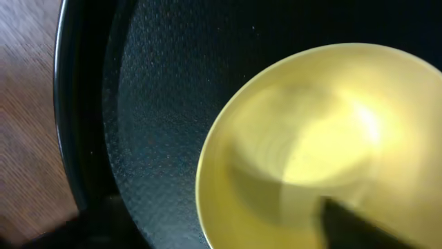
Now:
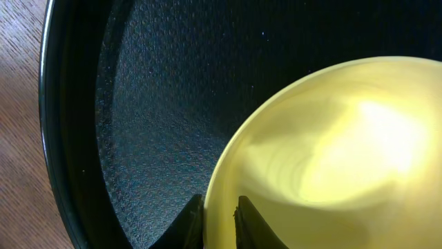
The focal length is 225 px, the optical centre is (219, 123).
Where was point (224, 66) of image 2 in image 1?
[218, 57]
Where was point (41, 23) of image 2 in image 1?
[53, 20]
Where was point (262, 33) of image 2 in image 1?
[253, 27]
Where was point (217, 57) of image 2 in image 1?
[212, 49]
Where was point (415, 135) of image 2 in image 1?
[386, 117]
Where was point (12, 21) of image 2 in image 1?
[26, 17]
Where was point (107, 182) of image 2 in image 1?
[113, 165]
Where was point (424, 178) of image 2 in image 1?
[394, 154]
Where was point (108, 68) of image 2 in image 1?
[114, 59]
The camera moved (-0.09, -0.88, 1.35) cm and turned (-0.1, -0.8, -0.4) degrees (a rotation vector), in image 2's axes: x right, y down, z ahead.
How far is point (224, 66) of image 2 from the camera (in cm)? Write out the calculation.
Same point in image 1: (218, 57)
Lens distortion: small
Without the rotation = (218, 57) rotated by (0.1, 0.8, 0.4) degrees = (222, 57)
Disparity in y = 57 − 66 = -9 px, too small to triangulate
Depth by eye ≈ 11.9 cm
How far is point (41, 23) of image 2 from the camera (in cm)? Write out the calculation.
Same point in image 1: (53, 20)
Lens distortion: small
Without the rotation = (53, 20) rotated by (0.1, 0.8, 0.4) degrees = (58, 19)
Disparity in x = 58 − 41 = 17 px
Pixels from centre = 58 − 219 = -161 px
Depth = (focal length × move right − pixels from centre × move ahead) ÷ disparity = (225 × (-0.09) − (-161) × 1.35) ÷ 17 = (-20.25 − (-217.35)) ÷ 17 = 197.1 ÷ 17 = 11.6 cm
